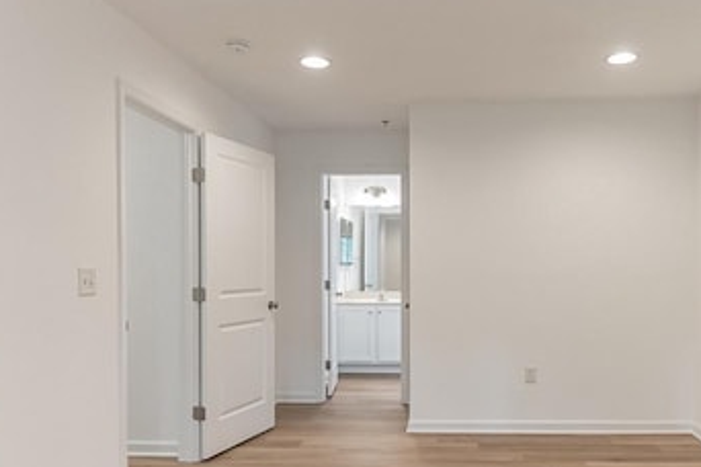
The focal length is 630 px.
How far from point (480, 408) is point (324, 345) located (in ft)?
6.03

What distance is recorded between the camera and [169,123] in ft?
12.3

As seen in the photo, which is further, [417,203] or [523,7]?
[417,203]

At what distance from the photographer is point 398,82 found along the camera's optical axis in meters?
4.06

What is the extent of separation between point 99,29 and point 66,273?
43.0 inches

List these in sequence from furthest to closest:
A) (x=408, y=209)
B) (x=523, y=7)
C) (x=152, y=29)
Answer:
(x=408, y=209)
(x=152, y=29)
(x=523, y=7)

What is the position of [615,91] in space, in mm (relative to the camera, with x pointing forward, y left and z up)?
(4091, -1793, 955)

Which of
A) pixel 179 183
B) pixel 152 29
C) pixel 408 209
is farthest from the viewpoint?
pixel 408 209

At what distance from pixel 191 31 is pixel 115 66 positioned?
1.44 feet

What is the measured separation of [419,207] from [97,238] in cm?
224

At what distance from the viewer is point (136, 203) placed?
13.5 ft

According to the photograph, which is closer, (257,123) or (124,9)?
(124,9)

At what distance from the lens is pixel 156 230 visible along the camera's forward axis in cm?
408

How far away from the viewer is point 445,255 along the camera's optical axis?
14.6ft

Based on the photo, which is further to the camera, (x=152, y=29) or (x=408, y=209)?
(x=408, y=209)

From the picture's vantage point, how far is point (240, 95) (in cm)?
454

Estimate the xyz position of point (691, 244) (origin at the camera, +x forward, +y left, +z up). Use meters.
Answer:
(4.17, -2.43, -0.08)

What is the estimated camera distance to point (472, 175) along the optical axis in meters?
4.45

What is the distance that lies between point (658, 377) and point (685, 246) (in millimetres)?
955

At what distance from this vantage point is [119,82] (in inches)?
123

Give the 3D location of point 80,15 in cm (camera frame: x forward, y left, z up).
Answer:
(284, 109, 89)

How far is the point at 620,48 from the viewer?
10.8ft

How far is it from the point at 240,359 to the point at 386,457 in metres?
1.18
